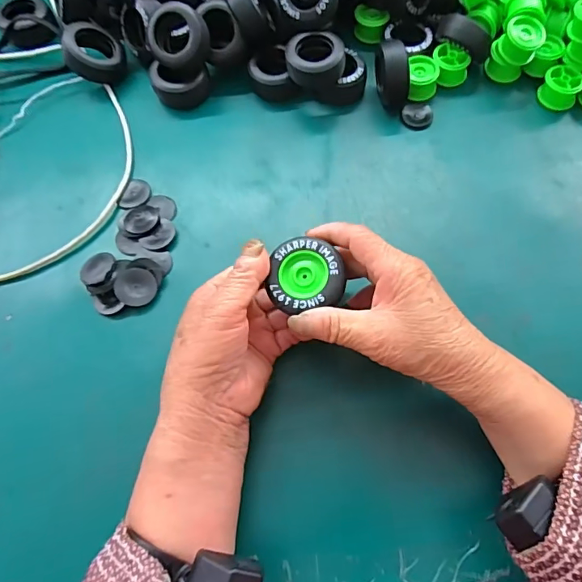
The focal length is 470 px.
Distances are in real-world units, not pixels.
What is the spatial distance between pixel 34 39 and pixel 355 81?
1.043 ft

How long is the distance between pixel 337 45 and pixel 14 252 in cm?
30.5

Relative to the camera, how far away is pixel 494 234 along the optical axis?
1.180 feet

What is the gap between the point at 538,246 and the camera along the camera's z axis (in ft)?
1.16

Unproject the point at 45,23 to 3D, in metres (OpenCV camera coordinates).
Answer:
(-0.215, -0.238, 0.458)

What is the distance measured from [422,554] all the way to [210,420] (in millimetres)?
153

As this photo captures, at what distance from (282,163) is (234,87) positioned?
0.10m

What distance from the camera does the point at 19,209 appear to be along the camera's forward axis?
15.87 inches

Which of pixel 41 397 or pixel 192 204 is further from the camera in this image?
pixel 192 204

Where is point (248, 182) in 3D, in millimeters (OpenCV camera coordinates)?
(-32, -89, 399)

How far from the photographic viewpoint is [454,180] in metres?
0.38

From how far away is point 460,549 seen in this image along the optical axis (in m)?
0.27

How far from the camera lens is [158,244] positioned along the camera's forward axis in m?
0.38

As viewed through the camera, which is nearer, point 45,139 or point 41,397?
point 41,397

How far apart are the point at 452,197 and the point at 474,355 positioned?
175 mm

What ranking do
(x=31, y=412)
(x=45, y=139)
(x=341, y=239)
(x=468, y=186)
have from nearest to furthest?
(x=341, y=239)
(x=31, y=412)
(x=468, y=186)
(x=45, y=139)

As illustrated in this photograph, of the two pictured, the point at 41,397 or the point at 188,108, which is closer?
the point at 41,397

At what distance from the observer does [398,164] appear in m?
0.40

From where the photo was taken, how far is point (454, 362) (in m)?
0.25

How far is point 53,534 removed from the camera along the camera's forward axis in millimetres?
308

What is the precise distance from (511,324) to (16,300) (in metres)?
0.37

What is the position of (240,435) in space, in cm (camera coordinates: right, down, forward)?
(-2.9, 8.7, 28.0)

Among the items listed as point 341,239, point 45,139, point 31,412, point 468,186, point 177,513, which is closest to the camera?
point 177,513
